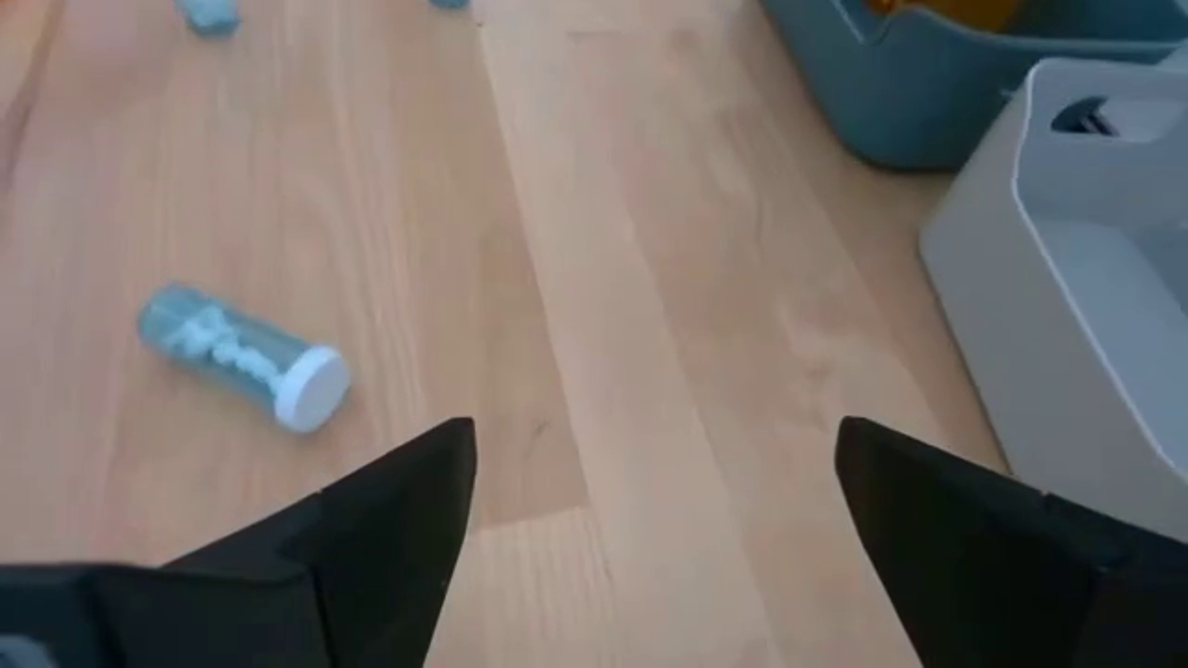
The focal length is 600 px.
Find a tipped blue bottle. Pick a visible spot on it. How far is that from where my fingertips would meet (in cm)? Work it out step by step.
Where the fingertips would meet: at (654, 440), depth ≈ 10.9 cm
Tipped blue bottle: at (244, 357), depth ≈ 18.3 cm
Forward = object depth - fingertip depth = 18.3 - 10.9 = 7.4 cm
Right of the fingertips ≈ -11.8 cm
Down from the fingertips ≈ -1.3 cm
Distance = sqrt(forward^2 + right^2 + down^2) = sqrt(7.4^2 + (-11.8)^2 + (-1.3)^2) = 14.0 cm
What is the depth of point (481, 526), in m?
0.19
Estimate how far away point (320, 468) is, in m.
0.19
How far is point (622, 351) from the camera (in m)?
0.23
